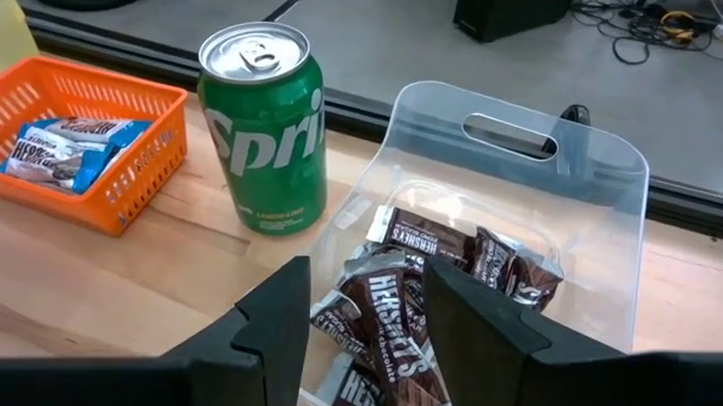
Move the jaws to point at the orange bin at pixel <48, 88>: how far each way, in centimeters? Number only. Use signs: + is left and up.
25.2, 4.0
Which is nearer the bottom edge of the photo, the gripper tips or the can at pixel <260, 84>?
the gripper tips
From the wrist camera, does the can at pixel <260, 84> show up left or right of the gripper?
left
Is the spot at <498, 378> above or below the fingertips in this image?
below
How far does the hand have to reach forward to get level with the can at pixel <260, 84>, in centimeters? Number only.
9.0
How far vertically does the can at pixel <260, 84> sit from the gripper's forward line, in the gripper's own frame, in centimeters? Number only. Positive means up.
4.8
